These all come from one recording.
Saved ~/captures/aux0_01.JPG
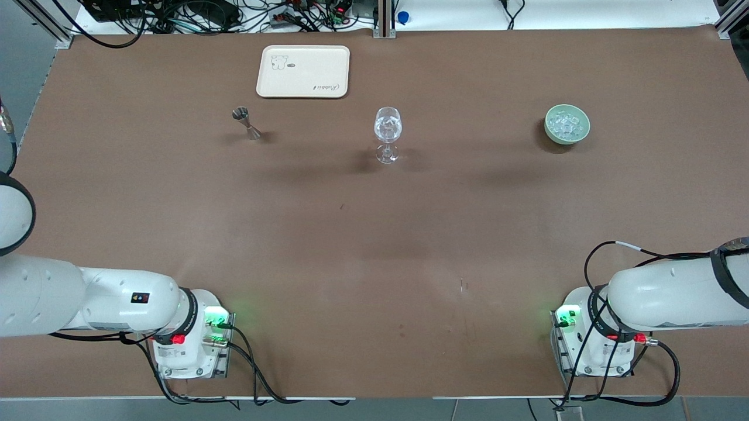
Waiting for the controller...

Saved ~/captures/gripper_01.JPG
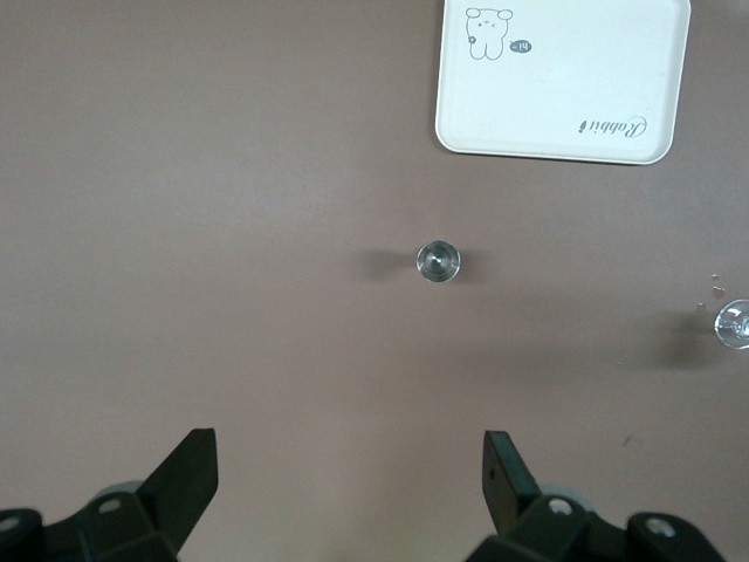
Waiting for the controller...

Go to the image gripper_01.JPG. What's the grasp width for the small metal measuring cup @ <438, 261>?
Roughly 5.9 centimeters.

